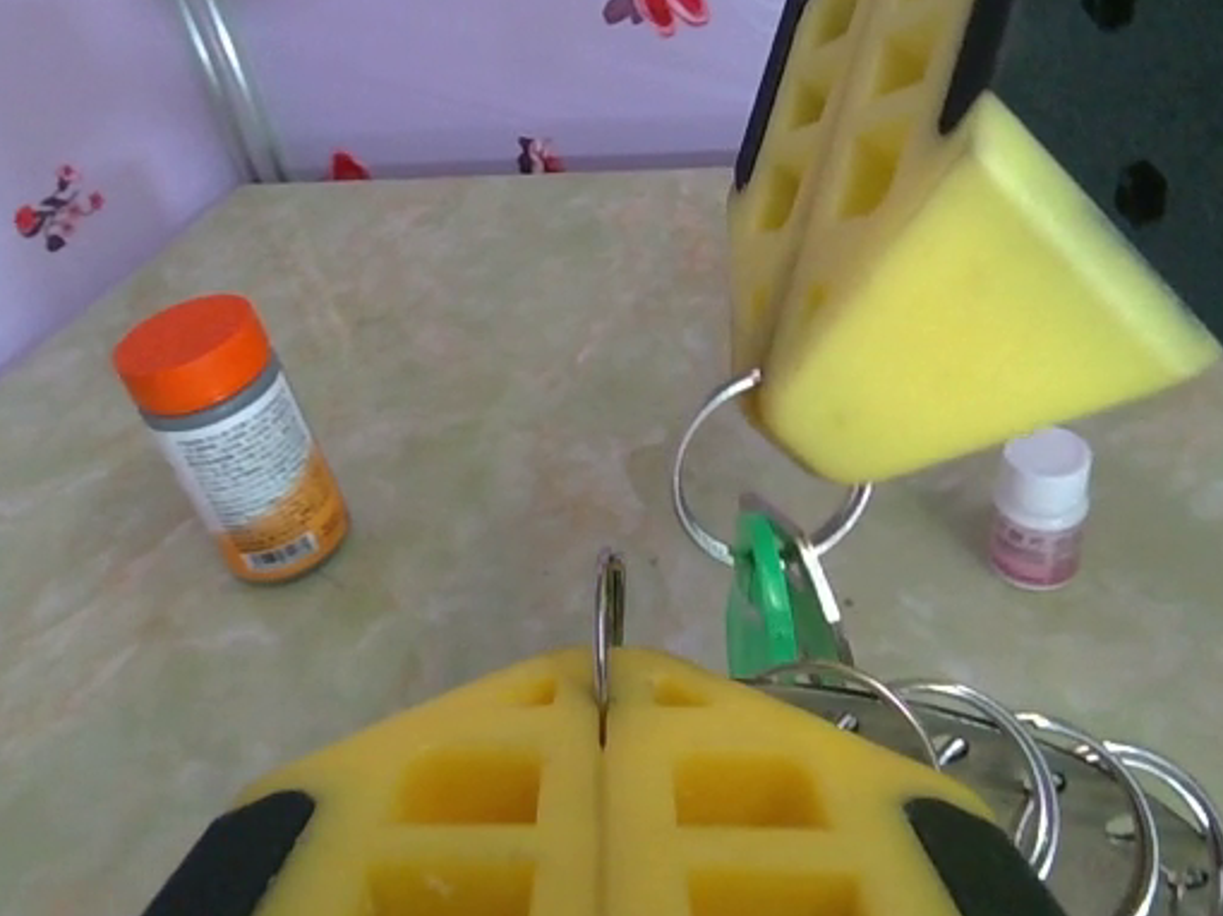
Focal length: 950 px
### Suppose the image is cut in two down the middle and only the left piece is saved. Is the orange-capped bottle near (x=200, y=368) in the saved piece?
Yes.

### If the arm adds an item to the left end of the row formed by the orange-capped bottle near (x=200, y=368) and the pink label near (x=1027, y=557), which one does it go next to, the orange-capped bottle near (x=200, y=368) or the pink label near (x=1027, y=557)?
The orange-capped bottle.

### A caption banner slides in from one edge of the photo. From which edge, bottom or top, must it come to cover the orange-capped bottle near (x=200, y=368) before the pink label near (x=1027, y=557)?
Top.

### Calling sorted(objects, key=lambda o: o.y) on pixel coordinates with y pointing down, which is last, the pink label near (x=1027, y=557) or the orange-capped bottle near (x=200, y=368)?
The pink label.

